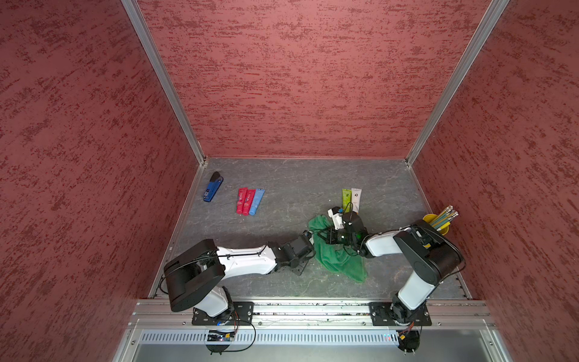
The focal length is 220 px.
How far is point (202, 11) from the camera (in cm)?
73.4
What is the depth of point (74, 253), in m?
0.553
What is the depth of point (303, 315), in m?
0.767
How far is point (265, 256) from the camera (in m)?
0.578
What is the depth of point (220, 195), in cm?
108.1
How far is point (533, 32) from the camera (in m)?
0.623
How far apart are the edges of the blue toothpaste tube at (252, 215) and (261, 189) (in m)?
0.147
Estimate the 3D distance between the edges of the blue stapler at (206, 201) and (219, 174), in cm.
14.8
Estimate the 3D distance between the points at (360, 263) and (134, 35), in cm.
116.6
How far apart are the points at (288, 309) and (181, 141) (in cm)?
89.2
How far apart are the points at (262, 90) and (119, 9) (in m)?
0.513
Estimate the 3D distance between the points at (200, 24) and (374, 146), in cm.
94.9
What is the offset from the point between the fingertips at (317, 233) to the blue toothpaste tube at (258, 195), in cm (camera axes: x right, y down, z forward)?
-27.4, -15.6, 12.2
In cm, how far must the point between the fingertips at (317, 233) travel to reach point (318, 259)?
11.0
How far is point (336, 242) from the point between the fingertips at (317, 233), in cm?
11.3
